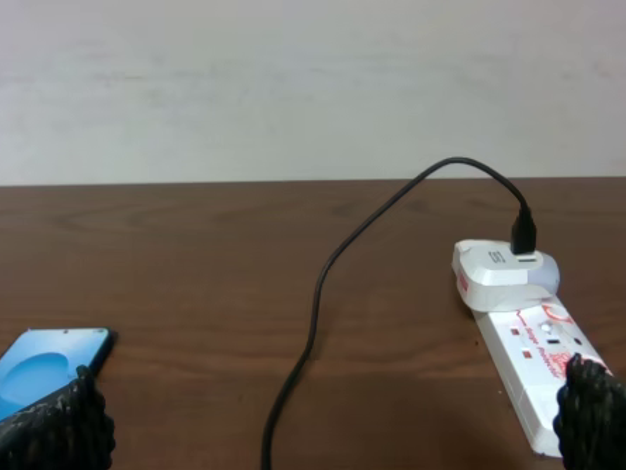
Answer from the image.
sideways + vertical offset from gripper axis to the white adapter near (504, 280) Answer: Right 128 mm, down 83 mm.
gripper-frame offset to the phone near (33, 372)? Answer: Left 208 mm, down 141 mm, forward 184 mm.
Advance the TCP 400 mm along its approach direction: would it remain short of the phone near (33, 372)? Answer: No.
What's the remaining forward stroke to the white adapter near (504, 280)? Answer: 217 mm.
